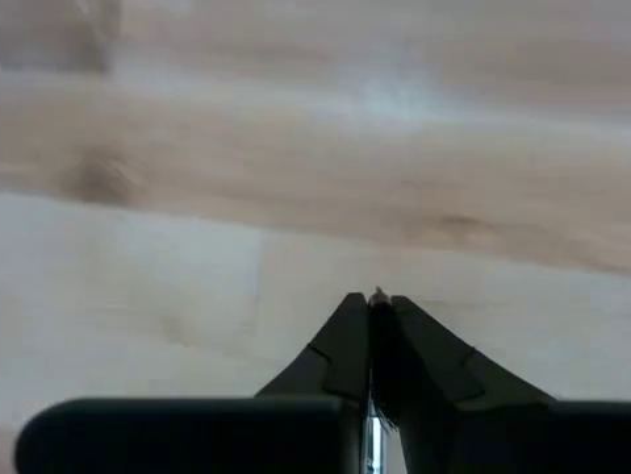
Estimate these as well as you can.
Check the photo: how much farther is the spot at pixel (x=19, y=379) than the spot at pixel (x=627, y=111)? approximately 0.043 m
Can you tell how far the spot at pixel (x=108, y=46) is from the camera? approximately 0.146 m
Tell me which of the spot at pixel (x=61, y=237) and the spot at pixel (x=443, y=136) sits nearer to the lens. the spot at pixel (x=443, y=136)
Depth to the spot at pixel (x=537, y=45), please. approximately 0.122 m
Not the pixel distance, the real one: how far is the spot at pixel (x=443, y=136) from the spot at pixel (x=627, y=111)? approximately 0.053 m
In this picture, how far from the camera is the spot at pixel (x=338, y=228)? approximately 0.137 m
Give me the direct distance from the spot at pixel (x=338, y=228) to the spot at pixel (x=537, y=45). approximately 0.080 m
